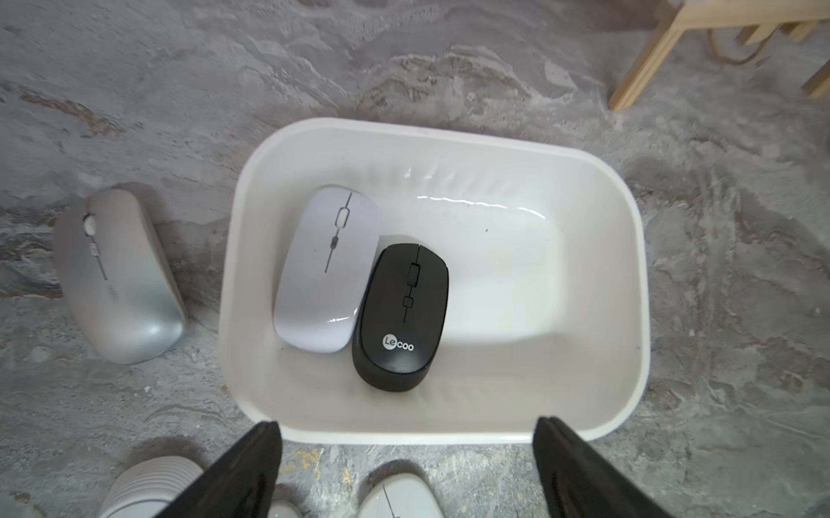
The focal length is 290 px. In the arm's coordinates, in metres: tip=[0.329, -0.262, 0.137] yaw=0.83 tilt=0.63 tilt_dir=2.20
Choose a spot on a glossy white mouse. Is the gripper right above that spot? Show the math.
Glossy white mouse: pixel (325, 268)
Where the gripper would land: (388, 371)
Offset right in the image ≈ -0.041 m
Offset up in the image ≈ 0.061 m
Image right, in the arm's axes = (cos(yaw), sin(yaw)) = (cos(0.83), sin(0.83)) = (0.675, 0.738)
Image up, in the arm's axes = (-sin(yaw), cos(yaw)) = (-0.738, 0.675)
Move = offset right × image right + offset up × image up = -0.041 × (0.675, 0.738) + 0.061 × (-0.738, 0.675) = (-0.073, 0.011) m
Target = tip + move = (0.329, -0.262) + (-0.073, 0.011) = (0.256, -0.251) m
Length of the move = √((-0.073)² + 0.011²) = 0.074 m
Lined up (within 0.02 m)? 0.074 ≥ 0.02, so no
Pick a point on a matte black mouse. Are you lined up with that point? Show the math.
Matte black mouse: pixel (401, 317)
Where the gripper would land: (388, 371)
Offset right in the image ≈ 0.008 m
Offset up in the image ≈ 0.031 m
Image right, in the arm's axes = (cos(yaw), sin(yaw)) = (cos(0.83), sin(0.83)) = (0.675, 0.738)
Image up, in the arm's axes = (-sin(yaw), cos(yaw)) = (-0.738, 0.675)
Move = offset right × image right + offset up × image up = 0.008 × (0.675, 0.738) + 0.031 × (-0.738, 0.675) = (-0.017, 0.027) m
Target = tip + move = (0.329, -0.262) + (-0.017, 0.027) = (0.312, -0.235) m
Length of the move = √((-0.017)² + 0.027²) = 0.032 m
Lined up (within 0.02 m)? 0.032 ≥ 0.02, so no
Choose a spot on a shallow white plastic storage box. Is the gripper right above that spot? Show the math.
Shallow white plastic storage box: pixel (597, 314)
Where the gripper would land: (388, 371)
Offset right in the image ≈ 0.147 m
Offset up in the image ≈ 0.032 m
Image right, in the arm's axes = (cos(yaw), sin(yaw)) = (cos(0.83), sin(0.83)) = (0.675, 0.738)
Image up, in the arm's axes = (-sin(yaw), cos(yaw)) = (-0.738, 0.675)
Move = offset right × image right + offset up × image up = 0.147 × (0.675, 0.738) + 0.032 × (-0.738, 0.675) = (0.076, 0.130) m
Target = tip + move = (0.329, -0.262) + (0.076, 0.130) = (0.405, -0.132) m
Length of the move = √(0.076² + 0.130²) = 0.151 m
Lined up (within 0.02 m)? 0.151 ≥ 0.02, so no
